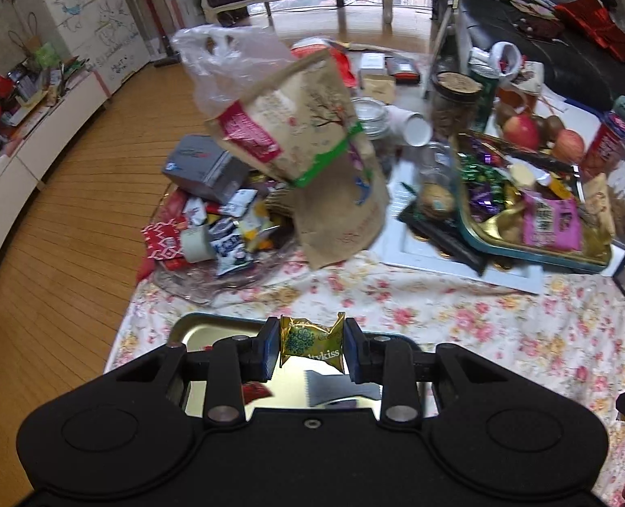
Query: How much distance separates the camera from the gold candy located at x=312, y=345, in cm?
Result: 14.1 cm
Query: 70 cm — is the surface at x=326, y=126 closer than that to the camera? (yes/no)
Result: yes
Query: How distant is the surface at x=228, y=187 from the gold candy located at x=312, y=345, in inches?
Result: 11.8 in
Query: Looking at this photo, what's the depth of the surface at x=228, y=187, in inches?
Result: 15.2 in
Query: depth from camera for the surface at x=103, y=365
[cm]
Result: 64.7 cm
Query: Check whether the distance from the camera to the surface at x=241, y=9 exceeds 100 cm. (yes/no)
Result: yes
